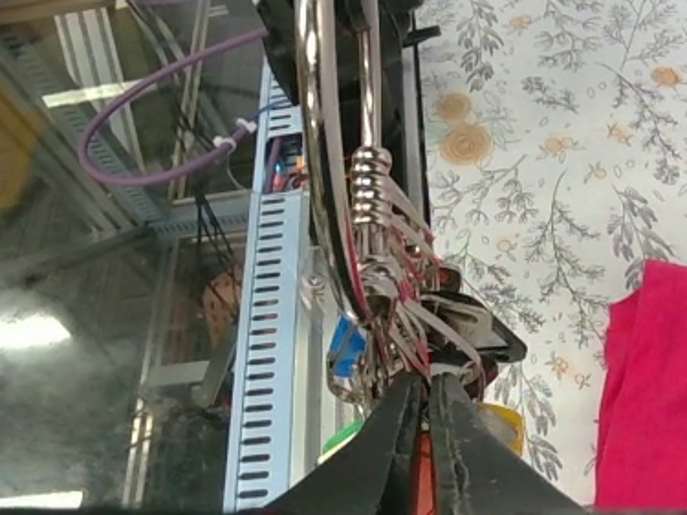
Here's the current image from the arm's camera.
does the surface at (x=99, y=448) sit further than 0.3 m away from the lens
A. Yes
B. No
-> A.
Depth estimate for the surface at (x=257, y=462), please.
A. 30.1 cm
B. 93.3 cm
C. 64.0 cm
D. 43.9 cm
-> D.
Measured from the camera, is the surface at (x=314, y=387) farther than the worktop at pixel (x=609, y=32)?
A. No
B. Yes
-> A.
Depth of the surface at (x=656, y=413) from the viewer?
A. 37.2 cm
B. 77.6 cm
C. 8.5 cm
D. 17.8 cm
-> A.
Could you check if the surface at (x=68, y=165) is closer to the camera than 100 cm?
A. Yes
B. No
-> A.
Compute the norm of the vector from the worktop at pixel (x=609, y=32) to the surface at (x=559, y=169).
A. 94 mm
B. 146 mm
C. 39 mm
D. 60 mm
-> B.
